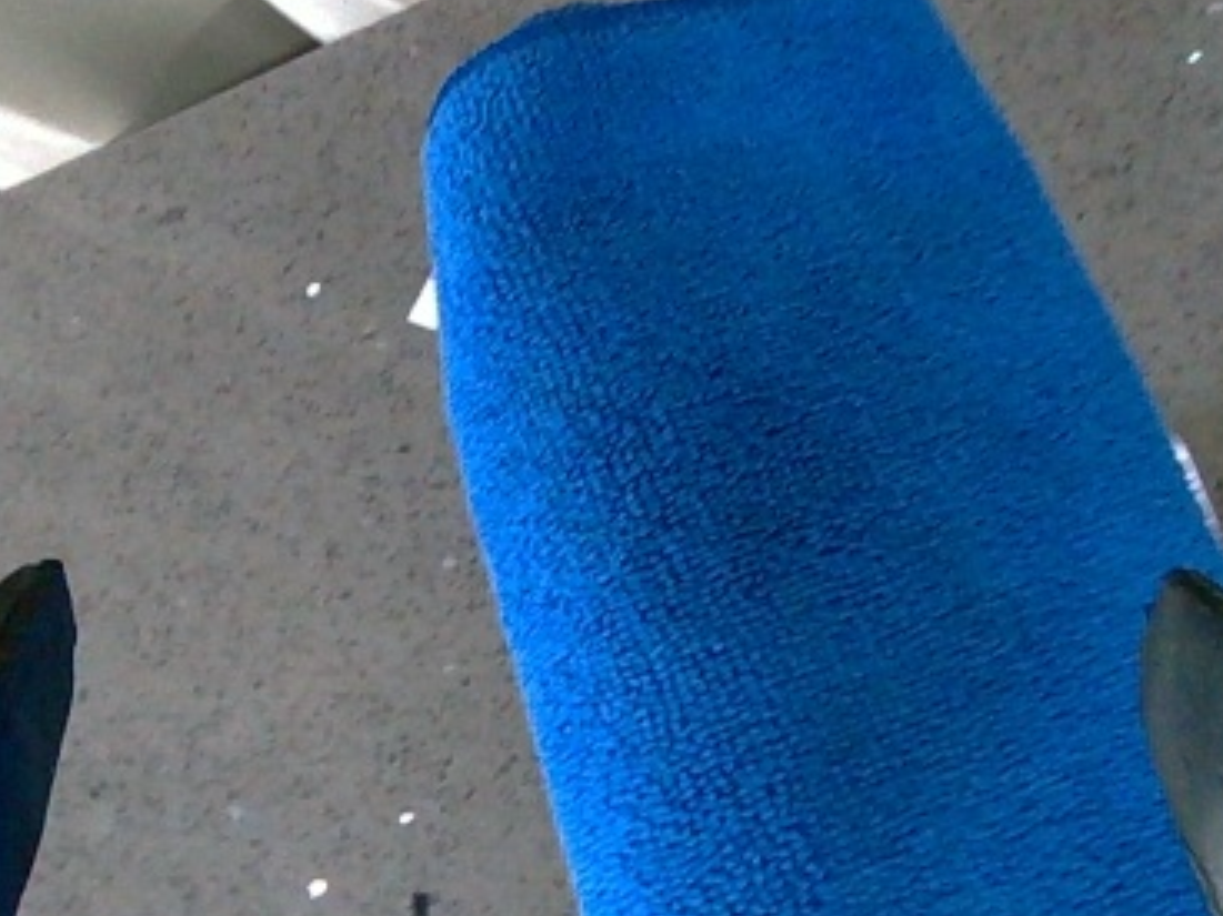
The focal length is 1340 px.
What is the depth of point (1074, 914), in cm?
17.3
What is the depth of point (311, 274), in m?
0.44
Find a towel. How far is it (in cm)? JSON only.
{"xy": [808, 557], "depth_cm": 19.1}
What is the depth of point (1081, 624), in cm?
18.9
